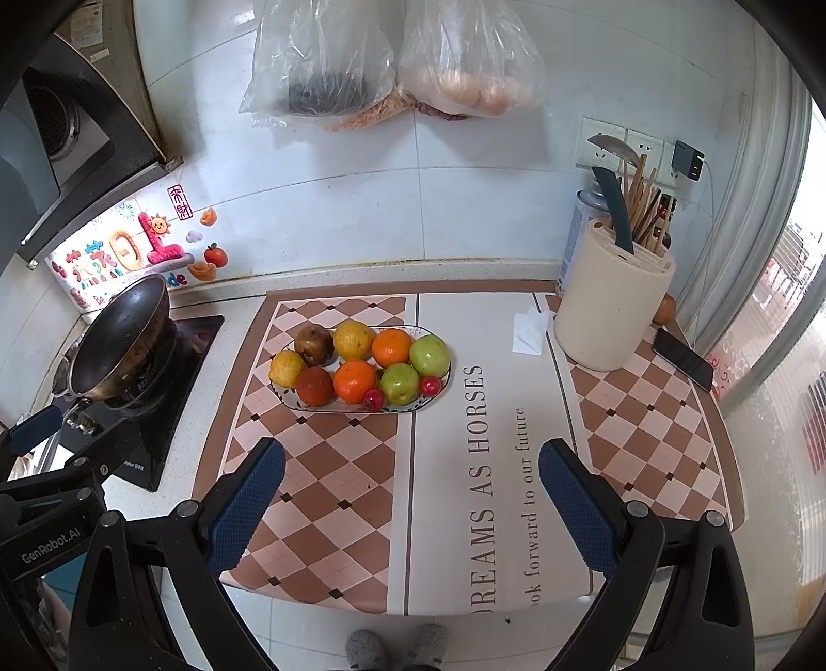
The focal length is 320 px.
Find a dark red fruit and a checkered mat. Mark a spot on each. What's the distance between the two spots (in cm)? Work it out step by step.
Dark red fruit: at (314, 385), depth ≈ 42.4 cm
Checkered mat: at (321, 494), depth ≈ 37.8 cm
Offset across the image ≈ 14.1 cm
Depth offset = 42.4 − 37.8 = 4.6 cm
Straight-line distance = √(offset across the image² + depth offset²) = √(14.1² + 4.6²) = 14.8 cm
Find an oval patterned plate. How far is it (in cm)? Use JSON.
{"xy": [408, 409], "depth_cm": 41.9}
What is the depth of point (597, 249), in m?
0.354
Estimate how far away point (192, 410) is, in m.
0.472
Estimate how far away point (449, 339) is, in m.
0.529
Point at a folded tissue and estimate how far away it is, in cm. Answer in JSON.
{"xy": [530, 330], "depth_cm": 49.7}
